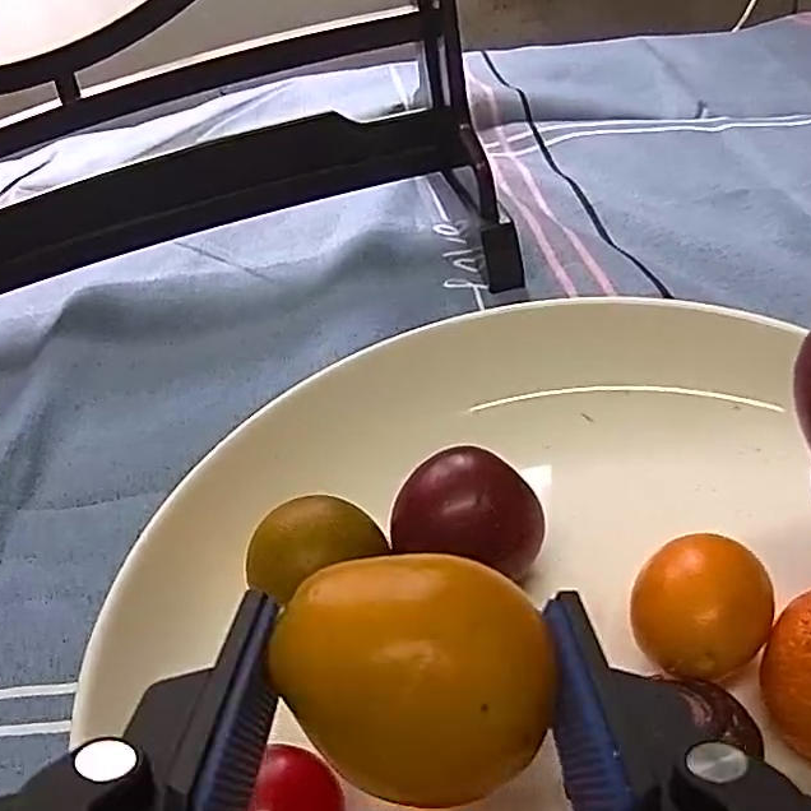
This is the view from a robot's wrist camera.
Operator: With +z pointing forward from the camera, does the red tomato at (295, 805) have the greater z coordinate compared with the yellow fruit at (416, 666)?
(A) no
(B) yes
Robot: B
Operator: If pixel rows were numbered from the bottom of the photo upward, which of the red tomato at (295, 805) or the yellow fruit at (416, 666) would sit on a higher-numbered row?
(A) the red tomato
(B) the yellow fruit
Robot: B
